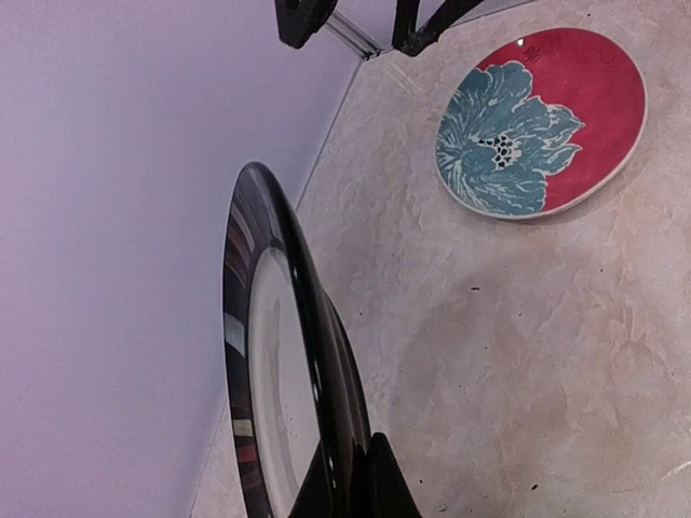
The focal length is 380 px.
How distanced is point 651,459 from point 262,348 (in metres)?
0.249

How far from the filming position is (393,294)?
1.236ft

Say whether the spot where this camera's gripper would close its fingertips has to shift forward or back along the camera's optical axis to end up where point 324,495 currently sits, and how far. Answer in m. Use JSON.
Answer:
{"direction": "back", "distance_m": 0.029}

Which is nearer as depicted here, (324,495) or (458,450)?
(324,495)

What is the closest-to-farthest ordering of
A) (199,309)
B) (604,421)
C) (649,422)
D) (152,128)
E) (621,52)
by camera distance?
(649,422)
(604,421)
(621,52)
(152,128)
(199,309)

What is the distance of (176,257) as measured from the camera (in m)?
0.528

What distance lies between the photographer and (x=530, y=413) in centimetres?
23.0

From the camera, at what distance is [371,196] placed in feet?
1.518

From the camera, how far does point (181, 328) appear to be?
1.776ft

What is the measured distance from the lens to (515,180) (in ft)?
0.971

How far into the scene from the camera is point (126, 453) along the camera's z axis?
0.492 m

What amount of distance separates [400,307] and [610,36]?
350mm

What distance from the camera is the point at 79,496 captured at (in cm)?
43.7

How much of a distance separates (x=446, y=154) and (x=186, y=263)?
1.309 feet

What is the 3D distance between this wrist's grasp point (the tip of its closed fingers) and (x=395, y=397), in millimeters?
246

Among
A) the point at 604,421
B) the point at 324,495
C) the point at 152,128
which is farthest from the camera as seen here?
the point at 152,128

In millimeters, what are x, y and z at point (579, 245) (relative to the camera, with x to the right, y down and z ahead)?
(172, -10, 246)

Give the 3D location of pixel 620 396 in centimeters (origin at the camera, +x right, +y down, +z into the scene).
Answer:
(17.2, 8.6, 18.7)

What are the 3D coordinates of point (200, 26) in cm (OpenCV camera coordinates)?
(-23.3, -37.1, 49.8)

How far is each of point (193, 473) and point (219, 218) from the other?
1.460 feet

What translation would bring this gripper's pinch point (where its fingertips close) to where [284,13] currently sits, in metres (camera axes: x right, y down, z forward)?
(-0.027, -0.154, 0.041)

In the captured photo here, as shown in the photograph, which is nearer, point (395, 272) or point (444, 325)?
point (444, 325)

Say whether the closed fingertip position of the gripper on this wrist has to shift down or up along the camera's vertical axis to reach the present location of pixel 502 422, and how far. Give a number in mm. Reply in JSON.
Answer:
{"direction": "down", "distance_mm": 67}

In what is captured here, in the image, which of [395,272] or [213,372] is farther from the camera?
[213,372]

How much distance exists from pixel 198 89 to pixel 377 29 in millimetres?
355

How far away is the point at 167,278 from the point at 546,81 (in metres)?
0.543

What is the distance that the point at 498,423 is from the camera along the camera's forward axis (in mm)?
245
